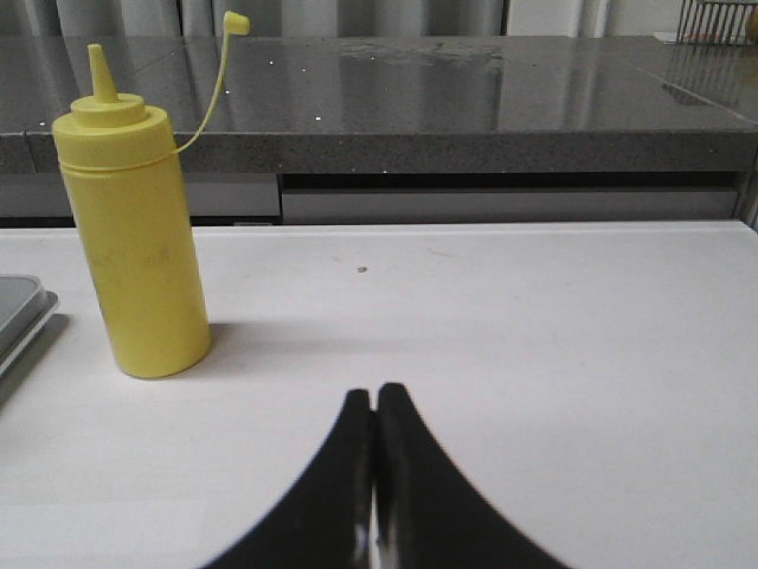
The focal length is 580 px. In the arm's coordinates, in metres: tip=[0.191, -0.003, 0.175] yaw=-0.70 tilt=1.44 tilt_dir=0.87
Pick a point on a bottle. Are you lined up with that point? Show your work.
Bottle: pixel (134, 243)
Going straight down, the gripper lands: below the image
Offset right in the image ≈ -0.141 m
Offset up in the image ≈ 0.213 m
Image right, in the arm's axes = (cos(yaw), sin(yaw)) = (cos(-0.70), sin(-0.70)) = (0.765, -0.644)
Image up, in the arm's axes = (-sin(yaw), cos(yaw)) = (0.644, 0.765)
Move = offset right × image right + offset up × image up = -0.141 × (0.765, -0.644) + 0.213 × (0.644, 0.765) = (0.029, 0.254) m
Goal = tip + move = (0.191, -0.003) + (0.029, 0.254) = (0.220, 0.251) m
Length of the move = √(0.029² + 0.254²) = 0.256 m
Lined up (within 0.02 m)? 0.256 ≥ 0.02, so no
